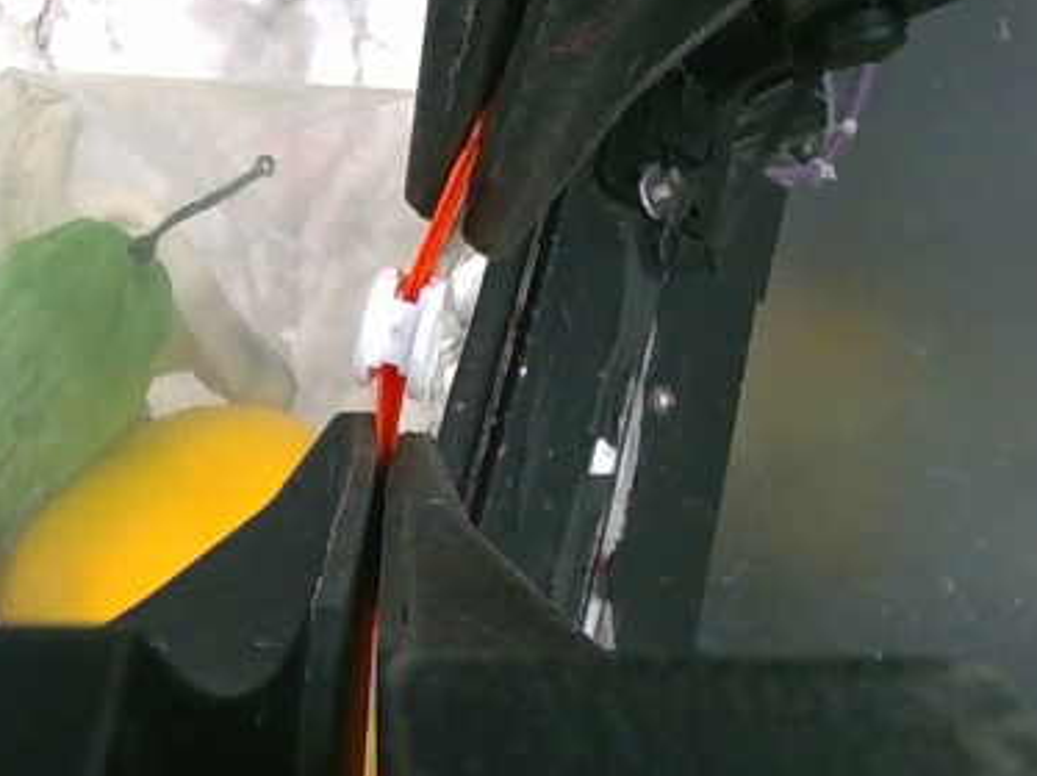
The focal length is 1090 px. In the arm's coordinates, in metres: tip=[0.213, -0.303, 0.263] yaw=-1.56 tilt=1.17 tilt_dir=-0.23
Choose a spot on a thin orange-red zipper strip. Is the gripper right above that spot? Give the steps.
Thin orange-red zipper strip: pixel (450, 195)
Going straight down, the gripper lands at: (217, 494)
Offset right in the picture ≈ -0.003 m
Offset up in the picture ≈ 0.031 m
Picture right, in the arm's axes = (cos(yaw), sin(yaw)) = (cos(-1.56), sin(-1.56)) = (0.011, -1.000)
Picture up, in the arm's axes = (-sin(yaw), cos(yaw)) = (1.000, 0.011)
Move = offset right · picture right + offset up · picture up = -0.003 · (0.011, -1.000) + 0.031 · (1.000, 0.011) = (0.031, 0.003) m
Target = tip + move = (0.213, -0.303) + (0.031, 0.003) = (0.244, -0.300) m
Length of the move = √(0.031² + 0.003²) = 0.031 m
Lined up (within 0.02 m)? 0.031 ≥ 0.02, so no
